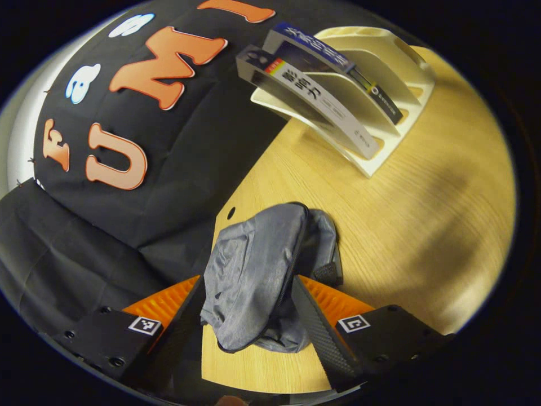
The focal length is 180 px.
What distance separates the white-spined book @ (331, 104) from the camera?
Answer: The white-spined book @ (331, 104) appears at a camera distance of 7.9 in.
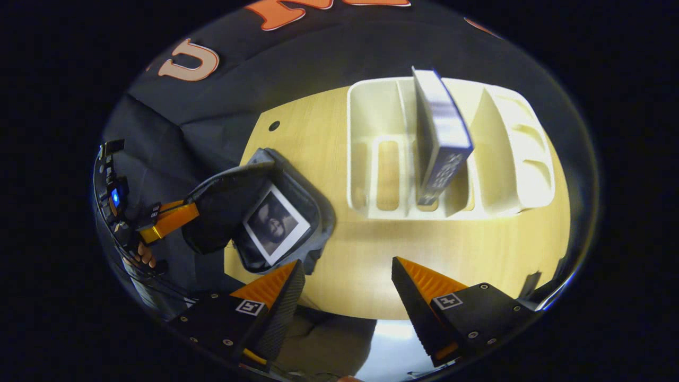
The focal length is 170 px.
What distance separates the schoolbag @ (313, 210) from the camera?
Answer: The schoolbag @ (313, 210) appears at a camera distance of 13.9 in.
